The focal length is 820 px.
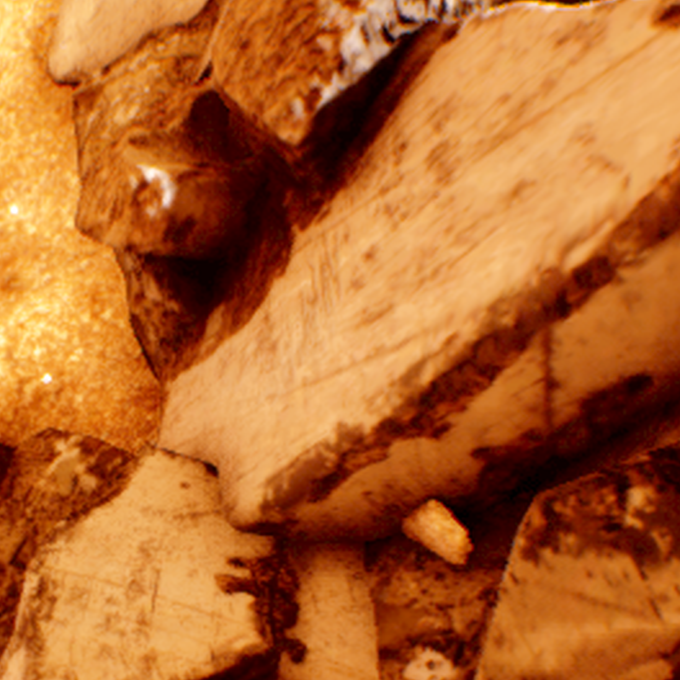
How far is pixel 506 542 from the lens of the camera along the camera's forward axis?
336 cm

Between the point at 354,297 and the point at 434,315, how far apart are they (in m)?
0.59

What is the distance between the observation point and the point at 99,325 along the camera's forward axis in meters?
6.02

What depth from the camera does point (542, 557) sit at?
2238 mm

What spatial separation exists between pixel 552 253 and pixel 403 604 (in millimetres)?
1509

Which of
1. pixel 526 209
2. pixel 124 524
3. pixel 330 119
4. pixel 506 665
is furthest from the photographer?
pixel 330 119

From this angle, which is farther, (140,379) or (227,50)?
(140,379)

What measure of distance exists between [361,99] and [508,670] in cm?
276

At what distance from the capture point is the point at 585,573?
88.6 inches

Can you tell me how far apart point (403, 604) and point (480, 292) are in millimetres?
1317

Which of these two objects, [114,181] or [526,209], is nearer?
[526,209]

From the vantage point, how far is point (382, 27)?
4.04 metres

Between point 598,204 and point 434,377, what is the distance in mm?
709

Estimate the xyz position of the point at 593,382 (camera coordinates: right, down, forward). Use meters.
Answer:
(0.80, 0.17, 3.00)

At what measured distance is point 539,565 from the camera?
224cm

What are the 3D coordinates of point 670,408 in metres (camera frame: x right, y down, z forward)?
(1.04, 0.26, 3.01)

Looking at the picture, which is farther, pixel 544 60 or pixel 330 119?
pixel 330 119

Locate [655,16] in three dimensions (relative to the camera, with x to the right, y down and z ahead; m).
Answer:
(0.85, -0.88, 2.90)

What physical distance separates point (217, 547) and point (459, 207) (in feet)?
5.56

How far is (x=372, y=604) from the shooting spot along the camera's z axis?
3486 mm

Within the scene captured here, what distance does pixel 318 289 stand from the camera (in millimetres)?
3933

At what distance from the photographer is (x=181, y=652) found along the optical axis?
124 inches

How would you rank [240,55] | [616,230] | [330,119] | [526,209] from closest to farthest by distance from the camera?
[616,230]
[526,209]
[330,119]
[240,55]
